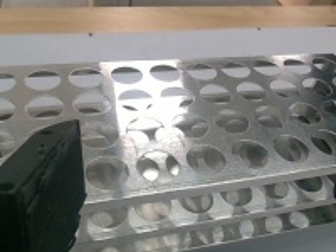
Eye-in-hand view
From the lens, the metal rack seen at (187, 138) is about 18.0 centimeters away.
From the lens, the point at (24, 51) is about 34.9 centimeters away.
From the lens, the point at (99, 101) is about 19.3 centimeters away.
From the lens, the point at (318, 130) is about 19.7 centimeters away.
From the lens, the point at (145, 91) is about 20.4 centimeters away.
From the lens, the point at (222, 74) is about 22.6 centimeters away.
